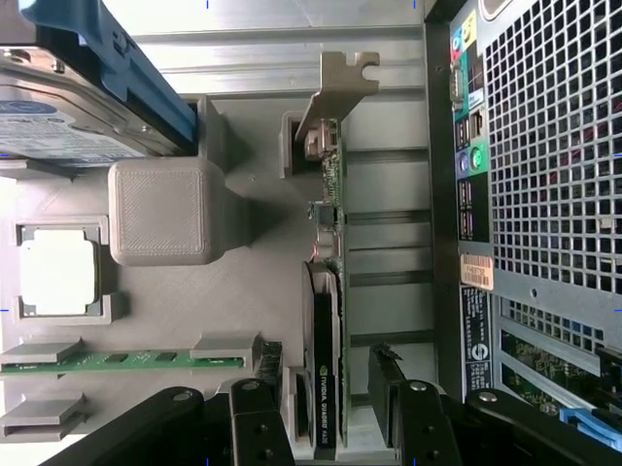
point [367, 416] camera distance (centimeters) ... 25.0
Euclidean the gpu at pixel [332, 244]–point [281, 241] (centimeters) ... 7.8
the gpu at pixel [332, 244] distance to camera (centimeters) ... 17.0
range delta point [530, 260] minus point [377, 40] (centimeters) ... -8.2
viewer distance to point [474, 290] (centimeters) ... 23.2
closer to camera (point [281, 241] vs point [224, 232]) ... point [224, 232]
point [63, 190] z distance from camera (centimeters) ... 23.4
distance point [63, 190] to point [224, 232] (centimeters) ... 17.9
